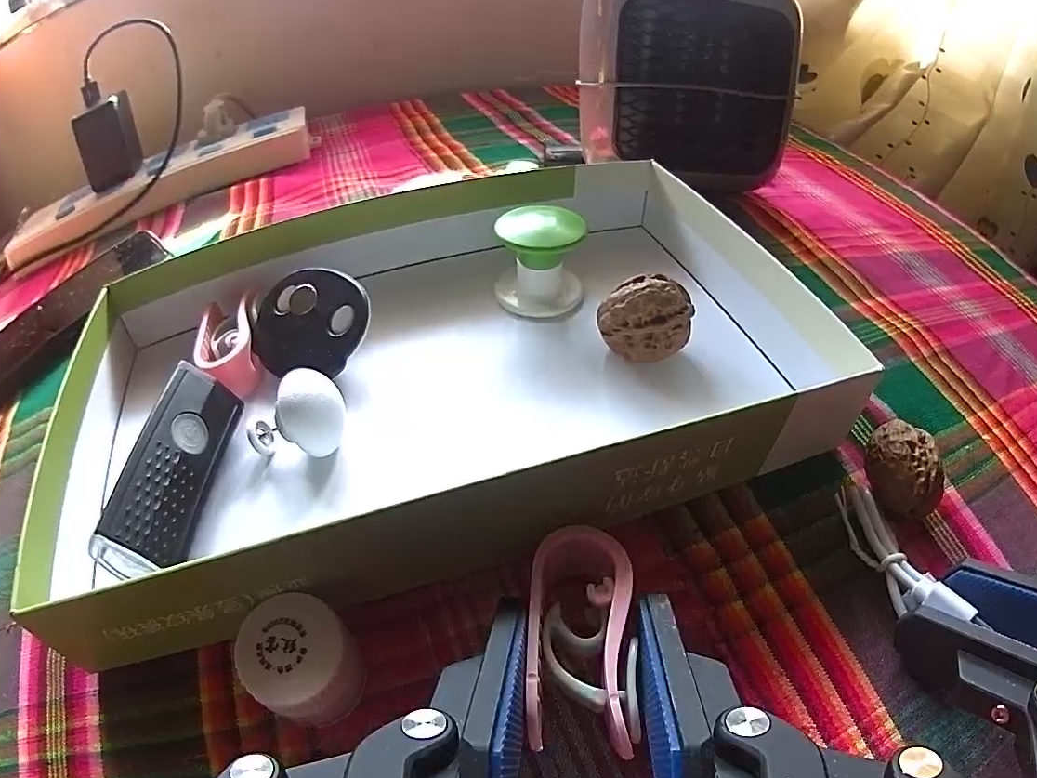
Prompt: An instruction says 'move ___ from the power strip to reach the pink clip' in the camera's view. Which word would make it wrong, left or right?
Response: Left

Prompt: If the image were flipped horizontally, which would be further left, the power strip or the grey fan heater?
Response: The grey fan heater

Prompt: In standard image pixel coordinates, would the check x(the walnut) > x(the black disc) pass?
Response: Yes

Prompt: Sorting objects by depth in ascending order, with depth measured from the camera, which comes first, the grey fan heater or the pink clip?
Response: The pink clip

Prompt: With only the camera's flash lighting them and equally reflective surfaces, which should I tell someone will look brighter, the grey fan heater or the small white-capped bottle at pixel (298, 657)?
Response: The small white-capped bottle

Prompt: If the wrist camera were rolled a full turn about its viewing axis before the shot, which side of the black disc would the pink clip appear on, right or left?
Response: Right

